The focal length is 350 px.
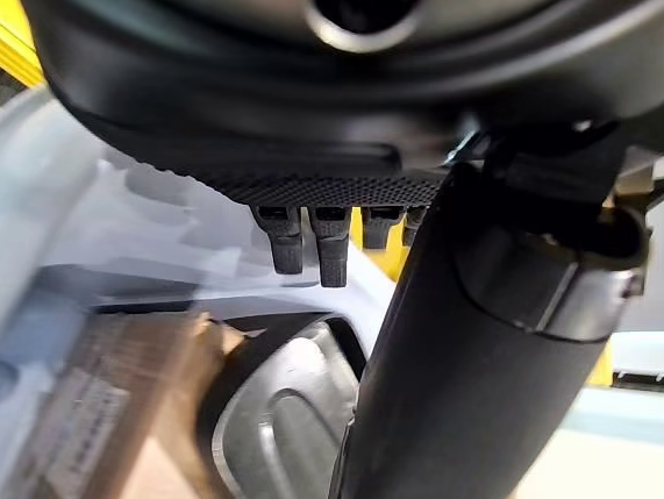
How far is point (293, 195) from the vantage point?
0.097 metres

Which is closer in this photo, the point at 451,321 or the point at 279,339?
the point at 451,321

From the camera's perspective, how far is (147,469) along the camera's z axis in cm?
20.6

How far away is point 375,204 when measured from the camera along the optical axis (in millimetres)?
102

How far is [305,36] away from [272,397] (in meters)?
0.238

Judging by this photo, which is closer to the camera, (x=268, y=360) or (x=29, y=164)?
(x=29, y=164)

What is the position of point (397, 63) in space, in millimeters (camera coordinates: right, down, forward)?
(9, -24, 48)

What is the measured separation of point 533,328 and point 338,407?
0.250m

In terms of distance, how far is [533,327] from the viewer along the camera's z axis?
59mm

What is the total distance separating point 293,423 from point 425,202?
0.700ft

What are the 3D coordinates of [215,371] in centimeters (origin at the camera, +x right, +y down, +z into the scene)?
(-7.7, 8.2, 23.9)

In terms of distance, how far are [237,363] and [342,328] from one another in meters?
0.086

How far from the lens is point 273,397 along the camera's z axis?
0.243 metres

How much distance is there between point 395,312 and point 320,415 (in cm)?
22.2

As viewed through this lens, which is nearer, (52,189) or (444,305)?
(444,305)

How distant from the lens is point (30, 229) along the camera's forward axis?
163 millimetres

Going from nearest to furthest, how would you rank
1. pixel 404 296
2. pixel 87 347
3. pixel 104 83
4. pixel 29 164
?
1. pixel 104 83
2. pixel 404 296
3. pixel 29 164
4. pixel 87 347

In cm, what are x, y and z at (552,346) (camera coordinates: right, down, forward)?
(4.0, 1.7, 6.0)

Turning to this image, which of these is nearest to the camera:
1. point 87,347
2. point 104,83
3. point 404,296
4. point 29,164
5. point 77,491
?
point 104,83

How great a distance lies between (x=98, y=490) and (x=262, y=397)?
10.5 centimetres

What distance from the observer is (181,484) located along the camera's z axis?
8.04 inches

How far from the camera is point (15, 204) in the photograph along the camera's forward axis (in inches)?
6.05

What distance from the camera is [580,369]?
0.206 feet
